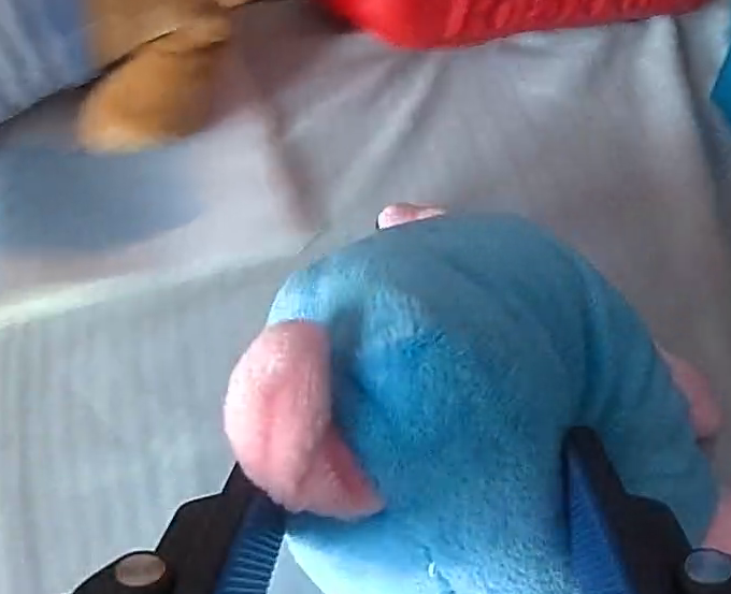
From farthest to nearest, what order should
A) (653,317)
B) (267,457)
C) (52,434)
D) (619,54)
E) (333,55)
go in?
(619,54) > (333,55) > (653,317) > (52,434) > (267,457)

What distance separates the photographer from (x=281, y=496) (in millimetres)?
93

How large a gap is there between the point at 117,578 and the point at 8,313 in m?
0.18

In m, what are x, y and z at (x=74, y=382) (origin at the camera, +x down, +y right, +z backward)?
(0.030, -0.101, -0.214)

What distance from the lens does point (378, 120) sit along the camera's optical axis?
30.2cm

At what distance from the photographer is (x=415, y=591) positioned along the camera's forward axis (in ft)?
0.32

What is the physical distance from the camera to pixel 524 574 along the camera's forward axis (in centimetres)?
9.6

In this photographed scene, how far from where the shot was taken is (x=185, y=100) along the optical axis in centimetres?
27.4

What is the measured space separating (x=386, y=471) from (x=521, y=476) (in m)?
0.02

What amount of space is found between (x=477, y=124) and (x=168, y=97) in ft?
0.48

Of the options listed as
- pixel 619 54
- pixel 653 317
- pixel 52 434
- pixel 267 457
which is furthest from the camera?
pixel 619 54

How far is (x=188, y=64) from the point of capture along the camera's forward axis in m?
0.27

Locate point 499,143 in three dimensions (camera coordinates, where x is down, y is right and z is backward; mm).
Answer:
(-73, 63, -303)

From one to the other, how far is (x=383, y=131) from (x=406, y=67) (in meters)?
0.05

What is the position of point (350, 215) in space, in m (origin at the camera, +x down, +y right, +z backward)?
(-0.033, -0.006, -0.267)

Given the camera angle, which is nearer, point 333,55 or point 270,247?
point 270,247

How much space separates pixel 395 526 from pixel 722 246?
9.99 inches

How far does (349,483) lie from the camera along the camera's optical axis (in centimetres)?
9.3

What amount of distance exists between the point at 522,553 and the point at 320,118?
241mm

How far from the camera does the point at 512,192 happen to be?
28.5cm

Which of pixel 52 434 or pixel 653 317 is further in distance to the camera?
pixel 653 317

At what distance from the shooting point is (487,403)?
9.1 cm

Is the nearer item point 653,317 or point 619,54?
point 653,317
